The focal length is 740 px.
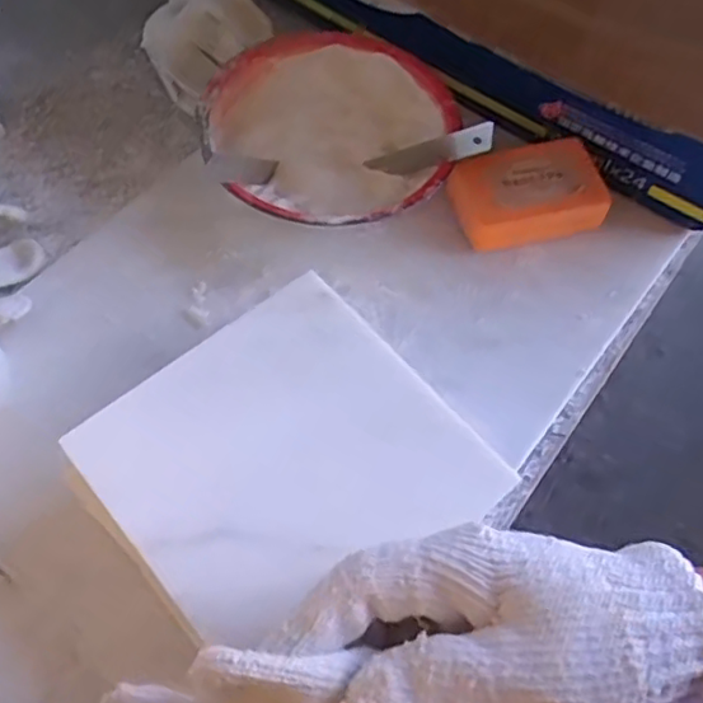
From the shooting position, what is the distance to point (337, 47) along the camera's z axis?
509 mm

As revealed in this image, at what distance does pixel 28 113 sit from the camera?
541 millimetres

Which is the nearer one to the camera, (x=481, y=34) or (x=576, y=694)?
(x=576, y=694)

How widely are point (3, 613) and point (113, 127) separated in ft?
1.138

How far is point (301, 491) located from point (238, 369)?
0.223 feet

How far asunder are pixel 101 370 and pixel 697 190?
0.389 meters

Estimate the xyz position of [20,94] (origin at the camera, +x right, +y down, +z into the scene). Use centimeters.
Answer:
(-25.1, -19.5, 55.0)

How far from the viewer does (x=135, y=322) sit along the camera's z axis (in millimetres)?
450

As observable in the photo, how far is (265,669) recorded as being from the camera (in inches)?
8.94

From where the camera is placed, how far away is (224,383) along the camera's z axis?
1.181ft

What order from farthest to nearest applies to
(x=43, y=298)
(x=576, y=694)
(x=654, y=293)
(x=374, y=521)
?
(x=654, y=293) → (x=43, y=298) → (x=374, y=521) → (x=576, y=694)

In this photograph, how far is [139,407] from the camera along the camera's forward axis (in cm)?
35.3

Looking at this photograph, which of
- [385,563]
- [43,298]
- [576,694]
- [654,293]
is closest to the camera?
[576,694]

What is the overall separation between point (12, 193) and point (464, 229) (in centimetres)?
31.0

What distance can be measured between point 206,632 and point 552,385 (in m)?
0.252

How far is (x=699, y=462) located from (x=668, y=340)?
8.87 inches

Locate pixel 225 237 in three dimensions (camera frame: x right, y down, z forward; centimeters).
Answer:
(-8.1, -7.4, 47.1)

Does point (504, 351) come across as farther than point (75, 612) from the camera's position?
Yes

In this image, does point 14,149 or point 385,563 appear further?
point 14,149

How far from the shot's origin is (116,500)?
33.0 cm

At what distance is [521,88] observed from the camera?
0.494 m

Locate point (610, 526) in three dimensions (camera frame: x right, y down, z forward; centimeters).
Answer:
(41.5, 28.1, 118.9)

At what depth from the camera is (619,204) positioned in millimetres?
505
